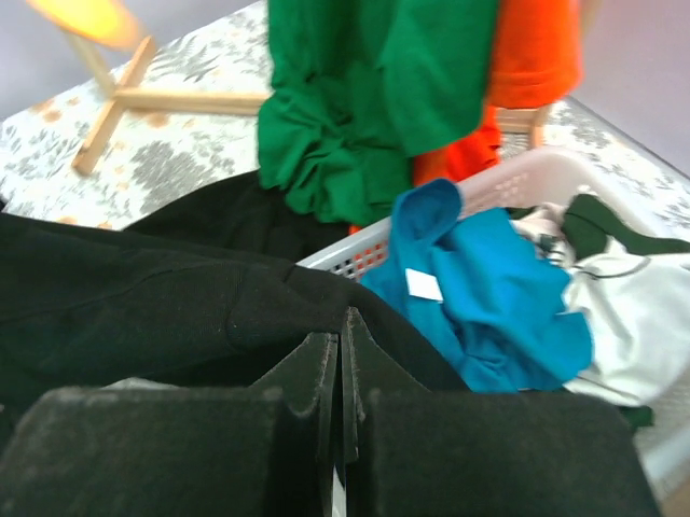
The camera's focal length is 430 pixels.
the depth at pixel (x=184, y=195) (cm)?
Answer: Pixel (x=184, y=195) sits about 52.1 cm away.
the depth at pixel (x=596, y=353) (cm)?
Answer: Pixel (x=596, y=353) sits about 30.0 cm away.
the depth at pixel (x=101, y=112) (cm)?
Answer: Pixel (x=101, y=112) sits about 60.0 cm away.
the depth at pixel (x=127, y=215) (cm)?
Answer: Pixel (x=127, y=215) sits about 53.8 cm away.
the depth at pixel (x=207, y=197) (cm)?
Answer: Pixel (x=207, y=197) sits about 51.0 cm away.
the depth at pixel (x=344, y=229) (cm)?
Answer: Pixel (x=344, y=229) sits about 47.5 cm away.
